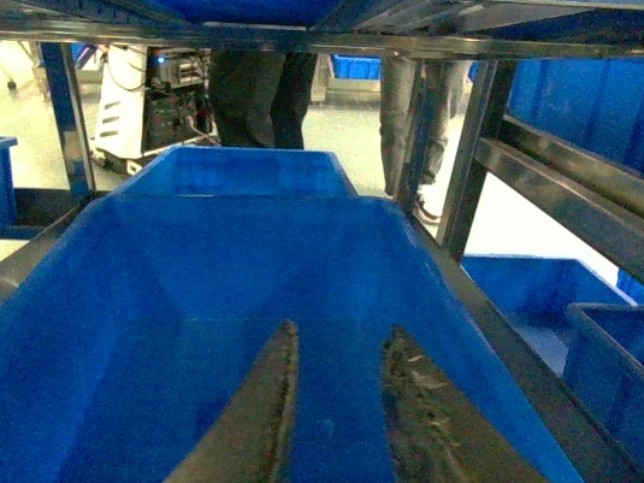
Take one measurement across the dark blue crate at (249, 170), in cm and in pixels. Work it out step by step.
Actual size ≈ 33.3 cm
Opposite edges: (143, 170), (343, 171)
Size in the image = sqrt((343 - 143)^2 + (171 - 170)^2) = 200 px
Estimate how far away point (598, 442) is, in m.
0.422
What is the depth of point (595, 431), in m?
0.433
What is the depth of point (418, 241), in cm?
46.0
